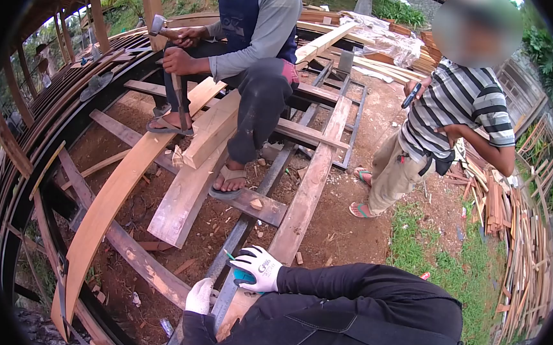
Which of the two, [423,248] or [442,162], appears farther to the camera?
[423,248]

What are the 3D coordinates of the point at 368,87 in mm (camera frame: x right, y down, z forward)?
(1494, -1399, 2751)

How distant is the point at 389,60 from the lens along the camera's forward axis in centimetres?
369.7

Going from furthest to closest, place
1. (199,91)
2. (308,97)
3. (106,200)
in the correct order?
(308,97) → (199,91) → (106,200)

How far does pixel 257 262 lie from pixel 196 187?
341 mm

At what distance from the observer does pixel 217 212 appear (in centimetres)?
149.4

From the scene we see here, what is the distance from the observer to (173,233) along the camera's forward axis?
21.46 inches

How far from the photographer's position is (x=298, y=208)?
71.0 centimetres

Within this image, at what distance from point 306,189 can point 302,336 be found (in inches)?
23.76

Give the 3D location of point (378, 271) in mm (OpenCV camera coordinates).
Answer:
(201, 197, 319)

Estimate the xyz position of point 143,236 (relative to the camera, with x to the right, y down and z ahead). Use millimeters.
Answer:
(-1161, 551, 1360)

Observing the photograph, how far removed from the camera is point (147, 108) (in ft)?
8.229

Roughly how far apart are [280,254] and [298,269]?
0.164 meters

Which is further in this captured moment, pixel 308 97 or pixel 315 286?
pixel 308 97

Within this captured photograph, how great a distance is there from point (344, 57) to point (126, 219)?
3499 millimetres

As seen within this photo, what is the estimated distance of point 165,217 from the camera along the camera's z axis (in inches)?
22.41

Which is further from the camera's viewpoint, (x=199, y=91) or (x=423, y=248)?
(x=423, y=248)

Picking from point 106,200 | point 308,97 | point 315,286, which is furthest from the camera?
point 308,97

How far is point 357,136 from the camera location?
6.707 feet

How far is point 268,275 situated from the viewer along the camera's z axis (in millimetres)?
440

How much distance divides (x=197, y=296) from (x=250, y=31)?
0.836m

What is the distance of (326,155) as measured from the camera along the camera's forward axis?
34.56 inches

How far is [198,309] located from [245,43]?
85.9 cm
